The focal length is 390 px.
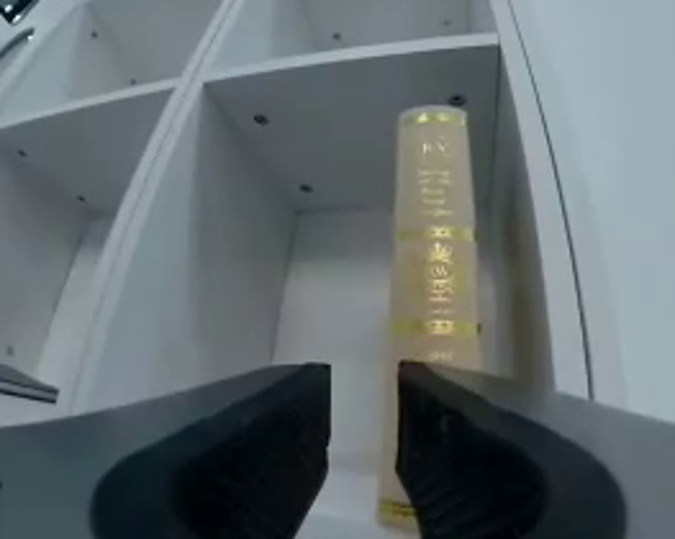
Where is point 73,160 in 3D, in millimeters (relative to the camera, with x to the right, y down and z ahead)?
(-373, -134, 476)

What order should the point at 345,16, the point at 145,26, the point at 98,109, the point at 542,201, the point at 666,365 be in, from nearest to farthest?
the point at 542,201
the point at 666,365
the point at 98,109
the point at 345,16
the point at 145,26

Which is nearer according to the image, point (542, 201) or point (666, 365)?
point (542, 201)

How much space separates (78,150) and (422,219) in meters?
0.478

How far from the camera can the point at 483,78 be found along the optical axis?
26.6 centimetres

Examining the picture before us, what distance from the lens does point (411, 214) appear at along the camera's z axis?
0.670ft

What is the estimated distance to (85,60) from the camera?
58.0 centimetres

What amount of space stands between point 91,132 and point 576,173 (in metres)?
0.497

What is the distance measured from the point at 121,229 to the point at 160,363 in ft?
0.337

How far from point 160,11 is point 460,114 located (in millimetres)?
618

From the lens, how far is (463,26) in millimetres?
504

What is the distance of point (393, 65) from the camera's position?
269 mm

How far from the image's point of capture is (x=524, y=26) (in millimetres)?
233

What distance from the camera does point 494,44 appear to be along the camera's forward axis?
23.6cm

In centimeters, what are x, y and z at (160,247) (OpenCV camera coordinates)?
(-13.4, -1.3, 28.5)

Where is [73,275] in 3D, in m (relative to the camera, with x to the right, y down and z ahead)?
(-0.442, 0.028, 0.600)

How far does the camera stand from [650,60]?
43.6 cm

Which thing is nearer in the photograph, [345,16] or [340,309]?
[340,309]

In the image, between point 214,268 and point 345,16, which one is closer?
point 214,268

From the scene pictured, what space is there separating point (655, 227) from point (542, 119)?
29.9cm

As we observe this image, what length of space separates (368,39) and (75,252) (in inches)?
24.34

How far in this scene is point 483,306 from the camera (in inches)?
16.04

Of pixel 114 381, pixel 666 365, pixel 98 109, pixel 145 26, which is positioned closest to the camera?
pixel 114 381
